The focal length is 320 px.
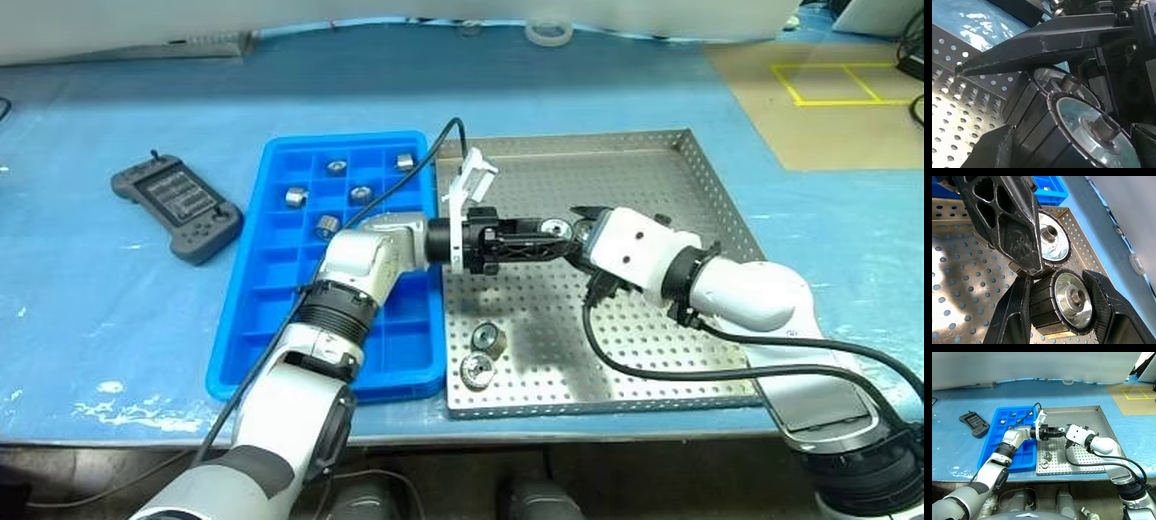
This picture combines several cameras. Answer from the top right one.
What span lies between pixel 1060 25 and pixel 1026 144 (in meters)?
0.060

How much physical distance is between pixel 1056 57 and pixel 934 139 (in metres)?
0.167

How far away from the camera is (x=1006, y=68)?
0.119 m

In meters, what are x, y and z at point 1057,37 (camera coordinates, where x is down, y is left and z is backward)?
(-0.018, -0.005, -0.123)

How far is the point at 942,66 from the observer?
0.356 m

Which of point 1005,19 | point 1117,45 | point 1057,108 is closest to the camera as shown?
point 1057,108

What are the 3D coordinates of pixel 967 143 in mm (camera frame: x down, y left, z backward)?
(52, 67, -273)

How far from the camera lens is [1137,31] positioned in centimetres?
13.6

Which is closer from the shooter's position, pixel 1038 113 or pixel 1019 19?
pixel 1038 113

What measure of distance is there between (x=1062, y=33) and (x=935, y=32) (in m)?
0.259

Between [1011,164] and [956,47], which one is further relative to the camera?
[956,47]

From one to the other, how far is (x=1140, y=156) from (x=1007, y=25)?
557 millimetres

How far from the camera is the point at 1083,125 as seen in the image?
0.094 m

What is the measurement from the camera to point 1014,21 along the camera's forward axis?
678mm

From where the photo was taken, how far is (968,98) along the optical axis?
0.336 metres

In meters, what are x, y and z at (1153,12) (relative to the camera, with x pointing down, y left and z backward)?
(-0.029, -0.045, -0.133)

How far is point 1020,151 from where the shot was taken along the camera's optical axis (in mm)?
92

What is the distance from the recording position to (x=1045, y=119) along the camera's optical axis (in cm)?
8.9

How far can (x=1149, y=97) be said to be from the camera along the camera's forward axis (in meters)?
0.134

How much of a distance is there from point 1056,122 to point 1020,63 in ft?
0.128

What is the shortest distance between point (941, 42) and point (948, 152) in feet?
0.486

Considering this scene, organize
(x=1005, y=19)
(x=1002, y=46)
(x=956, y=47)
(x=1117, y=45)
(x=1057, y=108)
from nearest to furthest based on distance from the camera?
(x=1057, y=108) → (x=1002, y=46) → (x=1117, y=45) → (x=956, y=47) → (x=1005, y=19)

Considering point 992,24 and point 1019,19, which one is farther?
point 1019,19
